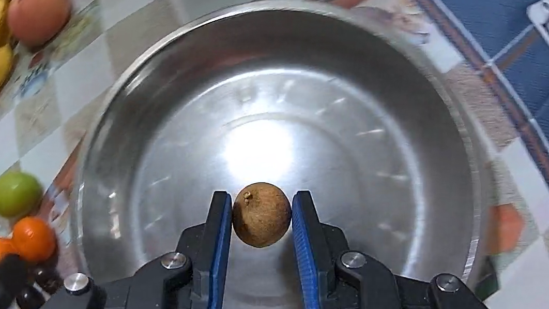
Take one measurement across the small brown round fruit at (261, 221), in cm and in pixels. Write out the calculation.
True size ≈ 2.7 cm
Edges: (261, 182), (261, 247)
Size in the image = 247 - 182 = 65 px
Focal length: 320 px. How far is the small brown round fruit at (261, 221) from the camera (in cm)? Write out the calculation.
Distance from the camera = focal length * true size / size in the image = 320 * 2.7 / 65 = 13.3 cm
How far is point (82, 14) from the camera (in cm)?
27.9
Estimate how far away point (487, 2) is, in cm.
18.2
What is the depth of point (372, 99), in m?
0.178
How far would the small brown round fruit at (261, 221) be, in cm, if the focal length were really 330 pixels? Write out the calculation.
Distance from the camera = focal length * true size / size in the image = 330 * 2.7 / 65 = 13.7 cm
